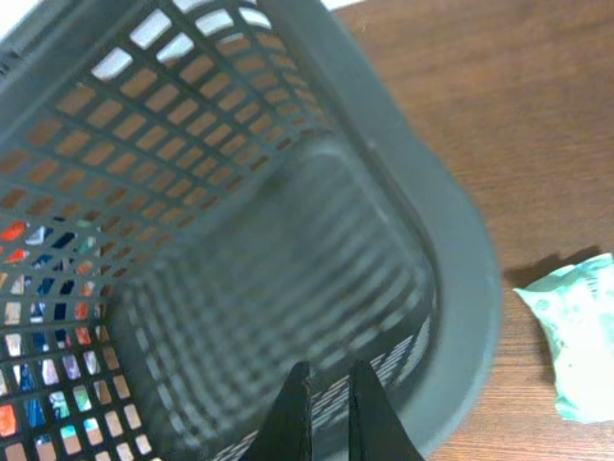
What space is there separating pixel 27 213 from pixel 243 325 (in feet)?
0.752

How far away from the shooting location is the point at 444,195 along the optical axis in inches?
5.82

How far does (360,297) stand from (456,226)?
279mm

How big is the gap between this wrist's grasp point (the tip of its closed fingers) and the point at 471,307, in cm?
6.8

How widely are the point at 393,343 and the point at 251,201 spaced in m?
0.224

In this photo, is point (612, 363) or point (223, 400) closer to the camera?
point (612, 363)

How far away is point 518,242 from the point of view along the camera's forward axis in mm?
381

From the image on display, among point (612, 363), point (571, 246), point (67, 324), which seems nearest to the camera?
point (612, 363)

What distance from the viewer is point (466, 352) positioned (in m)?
0.138

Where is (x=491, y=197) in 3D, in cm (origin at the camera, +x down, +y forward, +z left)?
(-3.2, 39.7, -18.3)

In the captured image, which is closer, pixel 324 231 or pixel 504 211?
pixel 504 211

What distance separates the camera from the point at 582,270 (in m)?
0.342

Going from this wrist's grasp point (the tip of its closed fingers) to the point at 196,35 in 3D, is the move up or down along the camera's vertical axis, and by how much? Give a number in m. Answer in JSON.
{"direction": "up", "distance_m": 0.170}

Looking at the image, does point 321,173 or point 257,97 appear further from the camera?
point 321,173

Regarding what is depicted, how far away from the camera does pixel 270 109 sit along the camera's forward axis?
404 mm

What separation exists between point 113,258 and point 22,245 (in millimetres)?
108

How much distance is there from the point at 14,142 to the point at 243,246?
233 millimetres

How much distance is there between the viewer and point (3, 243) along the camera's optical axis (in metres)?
0.380

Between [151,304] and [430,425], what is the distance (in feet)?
1.466

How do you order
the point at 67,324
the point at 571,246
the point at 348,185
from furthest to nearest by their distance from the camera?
the point at 67,324 > the point at 348,185 > the point at 571,246

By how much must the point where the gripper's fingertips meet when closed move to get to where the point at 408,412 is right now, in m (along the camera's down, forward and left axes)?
(0.029, 0.047, -0.029)

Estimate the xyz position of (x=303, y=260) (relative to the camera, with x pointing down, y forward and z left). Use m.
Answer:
(0.032, 0.447, 0.002)

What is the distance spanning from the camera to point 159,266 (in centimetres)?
52.5

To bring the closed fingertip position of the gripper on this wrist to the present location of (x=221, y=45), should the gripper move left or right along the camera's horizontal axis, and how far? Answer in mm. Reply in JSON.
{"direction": "left", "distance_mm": 69}

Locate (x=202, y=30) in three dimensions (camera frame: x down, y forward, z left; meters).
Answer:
(-0.142, 0.297, 0.073)

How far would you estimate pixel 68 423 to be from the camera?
0.423 meters

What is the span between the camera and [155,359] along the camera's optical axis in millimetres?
505
